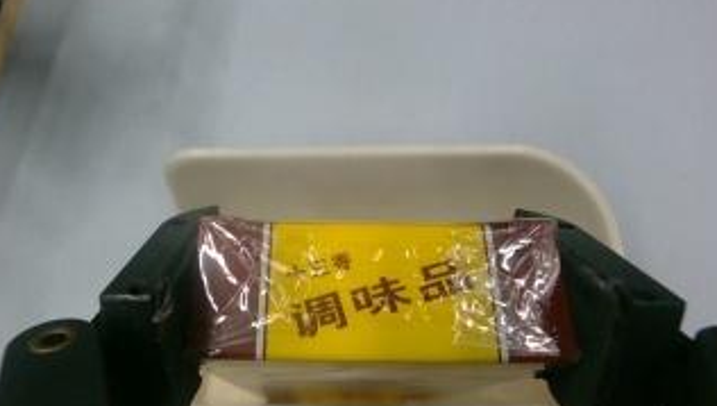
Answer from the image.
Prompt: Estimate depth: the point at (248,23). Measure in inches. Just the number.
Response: 10.9

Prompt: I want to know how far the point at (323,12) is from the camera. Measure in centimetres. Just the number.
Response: 28.4

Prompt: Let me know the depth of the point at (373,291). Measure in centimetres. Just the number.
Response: 6.6

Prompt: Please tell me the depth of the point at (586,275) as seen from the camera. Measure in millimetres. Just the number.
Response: 71

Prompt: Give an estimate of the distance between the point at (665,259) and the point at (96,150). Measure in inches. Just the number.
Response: 10.9

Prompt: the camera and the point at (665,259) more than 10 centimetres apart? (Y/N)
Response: Y

